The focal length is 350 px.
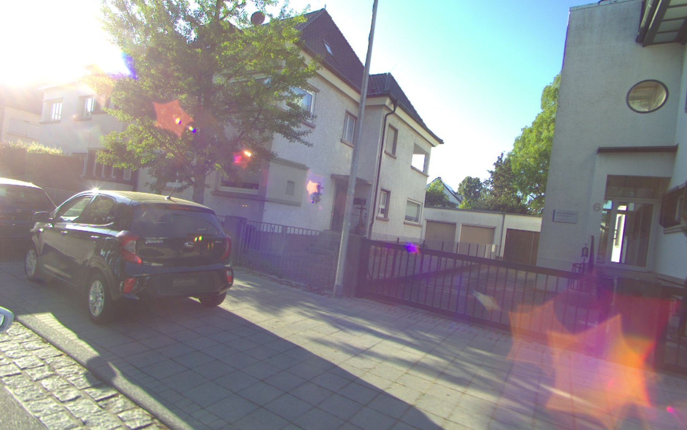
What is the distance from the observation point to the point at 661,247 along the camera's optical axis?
10057 mm

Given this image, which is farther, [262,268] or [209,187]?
[209,187]

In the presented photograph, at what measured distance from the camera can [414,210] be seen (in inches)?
1039

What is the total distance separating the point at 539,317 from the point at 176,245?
23.5ft

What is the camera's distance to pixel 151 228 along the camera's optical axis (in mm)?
4315

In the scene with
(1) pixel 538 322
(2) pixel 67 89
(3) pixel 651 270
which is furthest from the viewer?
(2) pixel 67 89

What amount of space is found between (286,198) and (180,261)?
9.37 meters

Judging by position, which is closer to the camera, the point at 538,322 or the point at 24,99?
the point at 538,322

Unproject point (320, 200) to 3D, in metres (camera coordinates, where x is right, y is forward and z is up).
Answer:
(-1.06, 14.97, 0.98)

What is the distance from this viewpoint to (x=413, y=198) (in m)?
20.9

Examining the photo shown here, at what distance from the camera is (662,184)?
10.8 meters

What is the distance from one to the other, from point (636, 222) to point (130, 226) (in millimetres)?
17186

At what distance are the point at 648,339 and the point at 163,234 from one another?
243 inches

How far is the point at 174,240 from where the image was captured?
4161 mm

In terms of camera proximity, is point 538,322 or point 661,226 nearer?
point 538,322

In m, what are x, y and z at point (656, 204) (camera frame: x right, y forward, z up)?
(9.53, 10.81, 0.60)

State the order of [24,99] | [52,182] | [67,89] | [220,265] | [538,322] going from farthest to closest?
[24,99], [67,89], [52,182], [538,322], [220,265]

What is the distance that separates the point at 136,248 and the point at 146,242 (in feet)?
0.43

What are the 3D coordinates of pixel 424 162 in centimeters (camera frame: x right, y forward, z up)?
(511, 2256, 384)

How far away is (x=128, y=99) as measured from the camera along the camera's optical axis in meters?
7.82

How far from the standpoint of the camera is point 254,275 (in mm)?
7947

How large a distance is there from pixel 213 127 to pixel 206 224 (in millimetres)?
5729

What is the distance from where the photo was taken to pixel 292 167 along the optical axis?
13507 millimetres
